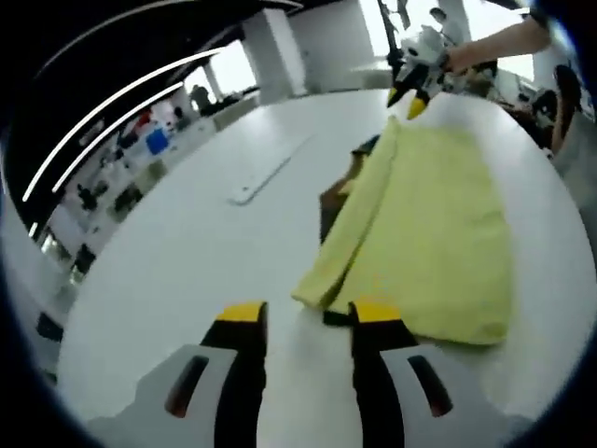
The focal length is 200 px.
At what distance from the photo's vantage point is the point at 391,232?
0.19 m

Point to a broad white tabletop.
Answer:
(168,252)

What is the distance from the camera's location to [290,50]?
3.08 meters

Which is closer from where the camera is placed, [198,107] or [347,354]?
[347,354]

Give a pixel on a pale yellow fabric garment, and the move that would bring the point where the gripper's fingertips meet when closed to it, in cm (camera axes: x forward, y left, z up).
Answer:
(438, 233), offset (4.3, -13.6, 3.7)

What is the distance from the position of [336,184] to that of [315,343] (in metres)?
0.20

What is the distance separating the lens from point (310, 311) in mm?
163

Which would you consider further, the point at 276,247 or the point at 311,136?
the point at 311,136

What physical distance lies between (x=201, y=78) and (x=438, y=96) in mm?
6560

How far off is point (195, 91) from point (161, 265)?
471.0 cm

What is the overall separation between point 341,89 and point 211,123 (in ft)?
10.90

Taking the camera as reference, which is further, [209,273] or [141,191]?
[141,191]

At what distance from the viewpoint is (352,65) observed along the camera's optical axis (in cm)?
334.2

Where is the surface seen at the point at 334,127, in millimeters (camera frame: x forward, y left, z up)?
(447, -69, 228)

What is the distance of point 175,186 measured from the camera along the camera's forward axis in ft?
1.74

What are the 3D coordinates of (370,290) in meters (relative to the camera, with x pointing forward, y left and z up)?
(0.152, -0.054, -0.058)

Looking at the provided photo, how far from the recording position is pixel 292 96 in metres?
3.40

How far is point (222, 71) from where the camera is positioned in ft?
13.29

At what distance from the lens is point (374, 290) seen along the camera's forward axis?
15.1cm
